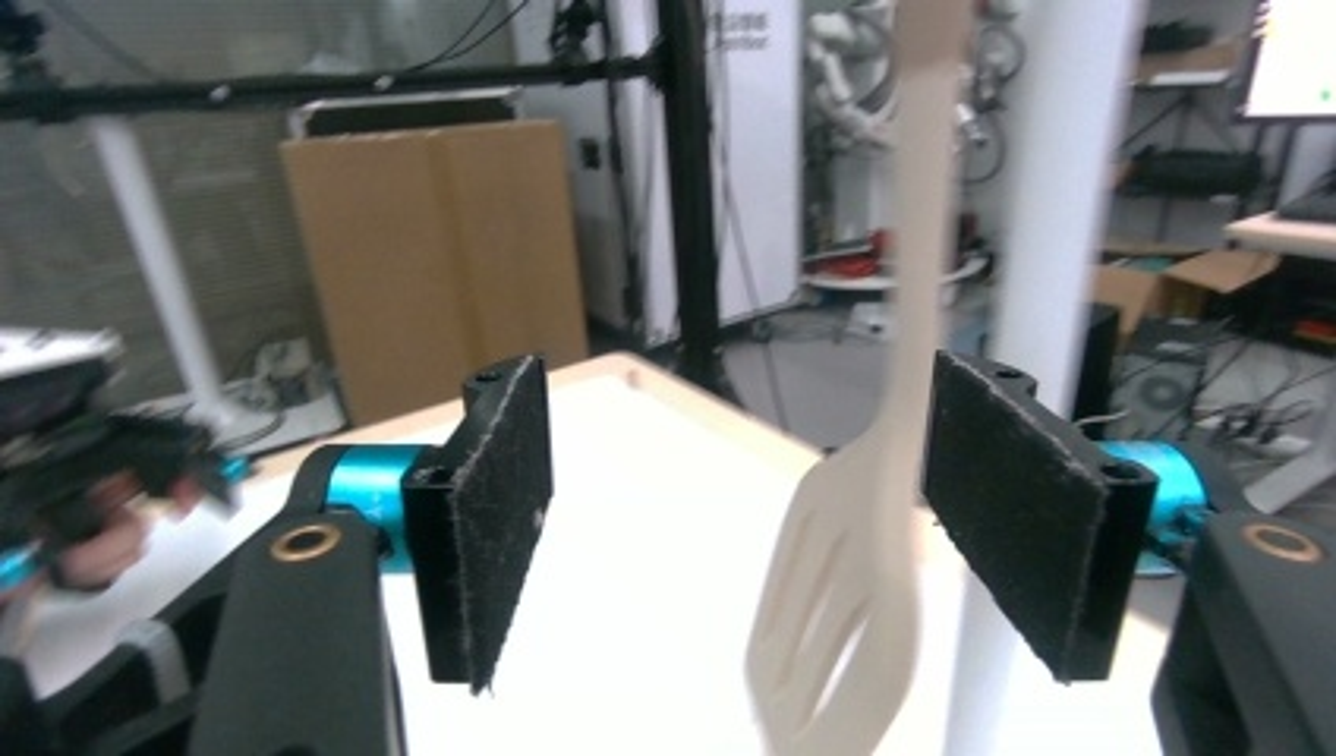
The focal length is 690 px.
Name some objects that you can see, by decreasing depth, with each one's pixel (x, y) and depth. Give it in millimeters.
brown cardboard box: [1220, 58], 2239 mm
brown cardboard box: [1186, 288], 2022 mm
brown cardboard box: [439, 256], 1963 mm
white pole: [118, 146], 1878 mm
black metal frame: [675, 61], 1382 mm

